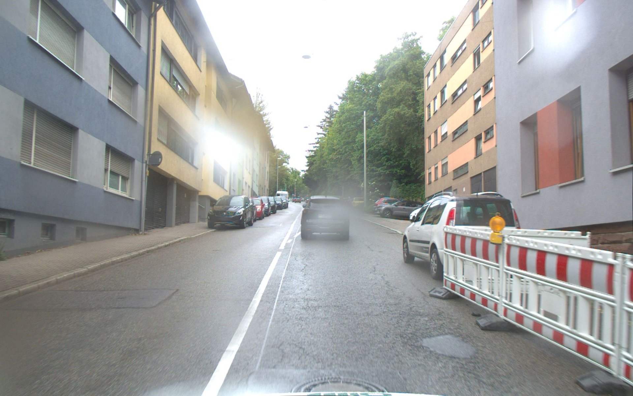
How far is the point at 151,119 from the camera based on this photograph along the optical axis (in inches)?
844

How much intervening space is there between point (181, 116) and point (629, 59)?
21.3 metres

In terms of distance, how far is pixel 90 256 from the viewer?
12.7 m

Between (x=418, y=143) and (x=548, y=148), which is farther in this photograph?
(x=418, y=143)

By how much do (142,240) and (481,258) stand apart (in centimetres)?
1364

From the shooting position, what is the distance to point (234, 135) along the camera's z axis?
4531cm

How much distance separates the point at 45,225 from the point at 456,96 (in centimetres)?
3210

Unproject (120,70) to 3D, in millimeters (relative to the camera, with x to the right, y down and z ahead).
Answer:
(-7088, -4151, 18724)

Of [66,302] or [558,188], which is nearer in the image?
[66,302]

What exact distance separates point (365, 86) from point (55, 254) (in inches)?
2483

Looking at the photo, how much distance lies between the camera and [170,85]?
24381 mm

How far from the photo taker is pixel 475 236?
24.7ft

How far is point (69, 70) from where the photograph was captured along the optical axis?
1424 centimetres

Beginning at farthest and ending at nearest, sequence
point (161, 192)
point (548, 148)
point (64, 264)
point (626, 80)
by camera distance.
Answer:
point (161, 192), point (548, 148), point (64, 264), point (626, 80)

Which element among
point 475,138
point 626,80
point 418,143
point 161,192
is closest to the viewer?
point 626,80

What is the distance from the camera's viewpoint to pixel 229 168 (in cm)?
4242

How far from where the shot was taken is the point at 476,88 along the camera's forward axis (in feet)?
111

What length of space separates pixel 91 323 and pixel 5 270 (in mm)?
4892

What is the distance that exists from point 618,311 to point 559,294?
970 millimetres

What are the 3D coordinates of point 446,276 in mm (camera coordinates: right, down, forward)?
(1982, 1235, 8460)

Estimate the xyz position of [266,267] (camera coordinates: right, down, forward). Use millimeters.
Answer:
(-1193, 1506, 11616)

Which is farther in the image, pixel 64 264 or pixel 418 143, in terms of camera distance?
pixel 418 143

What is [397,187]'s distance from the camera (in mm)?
55658
